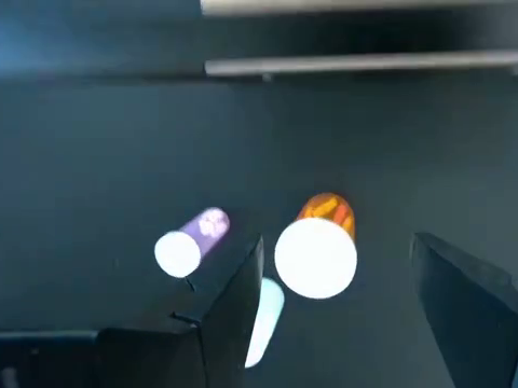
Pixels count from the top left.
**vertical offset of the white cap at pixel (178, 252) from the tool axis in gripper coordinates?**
down: 51 mm

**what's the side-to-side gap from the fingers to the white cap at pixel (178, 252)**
left: 90 mm

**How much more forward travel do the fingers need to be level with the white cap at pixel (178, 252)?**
89 mm

